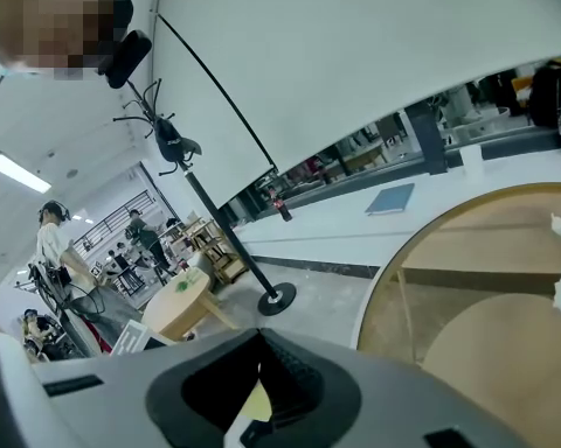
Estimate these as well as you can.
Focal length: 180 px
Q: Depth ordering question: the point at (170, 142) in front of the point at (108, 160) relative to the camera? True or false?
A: true
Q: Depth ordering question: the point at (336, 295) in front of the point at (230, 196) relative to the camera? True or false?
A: true
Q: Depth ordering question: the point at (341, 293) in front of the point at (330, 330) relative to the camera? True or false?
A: false
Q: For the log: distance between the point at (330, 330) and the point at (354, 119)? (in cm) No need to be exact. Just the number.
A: 92
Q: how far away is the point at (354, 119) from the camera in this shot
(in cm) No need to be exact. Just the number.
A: 68
